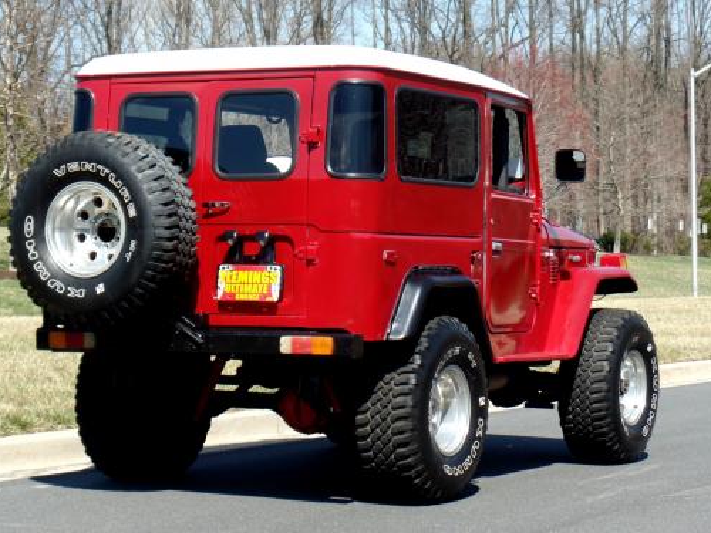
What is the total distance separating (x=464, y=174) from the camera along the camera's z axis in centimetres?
956

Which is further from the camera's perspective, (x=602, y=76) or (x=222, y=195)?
(x=602, y=76)

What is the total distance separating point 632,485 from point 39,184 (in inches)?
159

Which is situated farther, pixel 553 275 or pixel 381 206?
pixel 553 275

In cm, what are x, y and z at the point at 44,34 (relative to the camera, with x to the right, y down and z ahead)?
(-704, -525, 3629)

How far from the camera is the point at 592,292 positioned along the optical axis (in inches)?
424

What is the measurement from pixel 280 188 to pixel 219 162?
467mm

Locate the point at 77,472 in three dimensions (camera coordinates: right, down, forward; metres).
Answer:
(-1.80, 1.33, 10.36)

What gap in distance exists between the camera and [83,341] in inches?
348

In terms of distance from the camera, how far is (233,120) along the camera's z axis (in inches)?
355

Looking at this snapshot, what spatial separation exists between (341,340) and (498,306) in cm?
188

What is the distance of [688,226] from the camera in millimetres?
79867

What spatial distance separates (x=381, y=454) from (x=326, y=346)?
0.70m

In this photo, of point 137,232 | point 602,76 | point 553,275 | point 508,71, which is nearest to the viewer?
point 137,232

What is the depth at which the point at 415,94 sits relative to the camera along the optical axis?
29.8ft

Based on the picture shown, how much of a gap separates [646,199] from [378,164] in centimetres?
6775

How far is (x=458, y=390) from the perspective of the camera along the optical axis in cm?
918

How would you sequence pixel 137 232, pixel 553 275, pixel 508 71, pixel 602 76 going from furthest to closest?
pixel 602 76, pixel 508 71, pixel 553 275, pixel 137 232

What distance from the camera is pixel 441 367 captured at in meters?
8.85

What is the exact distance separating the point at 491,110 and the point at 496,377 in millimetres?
1717

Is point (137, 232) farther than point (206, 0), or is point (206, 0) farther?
point (206, 0)

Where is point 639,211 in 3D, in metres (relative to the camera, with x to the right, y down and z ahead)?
(12.71, -2.49, 72.24)

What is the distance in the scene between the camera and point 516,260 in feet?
33.4
